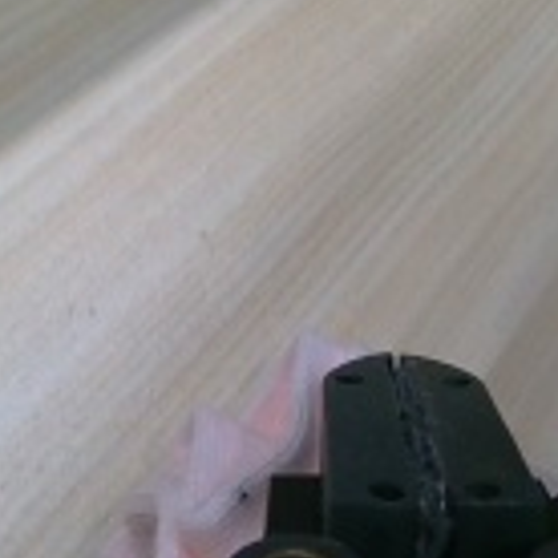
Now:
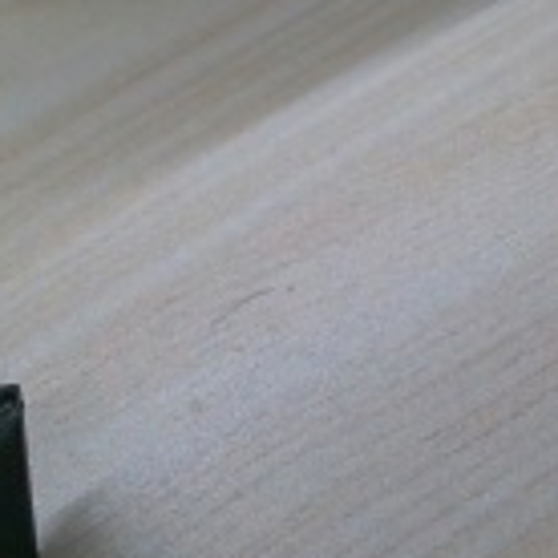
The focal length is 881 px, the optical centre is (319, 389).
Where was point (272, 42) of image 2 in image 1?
out of view
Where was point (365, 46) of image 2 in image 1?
out of view
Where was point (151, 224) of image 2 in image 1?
out of view
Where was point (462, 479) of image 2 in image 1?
out of view
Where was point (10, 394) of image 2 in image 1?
on the gripper
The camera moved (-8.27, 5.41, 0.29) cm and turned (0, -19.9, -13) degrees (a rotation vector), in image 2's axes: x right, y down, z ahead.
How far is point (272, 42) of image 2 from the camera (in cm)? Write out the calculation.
In image 1: out of view, so can't triangulate
Depth ≈ 14.1 cm
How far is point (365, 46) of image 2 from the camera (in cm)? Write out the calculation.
In image 1: out of view, so can't triangulate
Depth ≈ 14.0 cm
